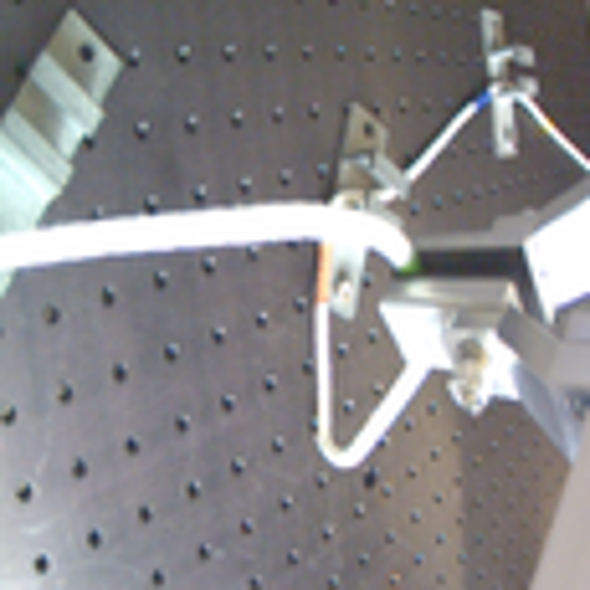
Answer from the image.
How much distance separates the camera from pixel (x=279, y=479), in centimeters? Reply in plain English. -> The camera sees pixel (x=279, y=479) at a depth of 27.9 centimeters.
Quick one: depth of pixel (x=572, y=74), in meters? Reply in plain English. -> The camera sees pixel (x=572, y=74) at a depth of 0.511 meters.
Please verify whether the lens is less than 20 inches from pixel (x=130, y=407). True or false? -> true
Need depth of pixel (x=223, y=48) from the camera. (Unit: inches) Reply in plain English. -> From where the picture was taken, pixel (x=223, y=48) is about 9.9 inches away.
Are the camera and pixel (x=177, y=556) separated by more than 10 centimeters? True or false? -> true
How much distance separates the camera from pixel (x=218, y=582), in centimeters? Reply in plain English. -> Pixel (x=218, y=582) sits 25.7 centimeters from the camera.
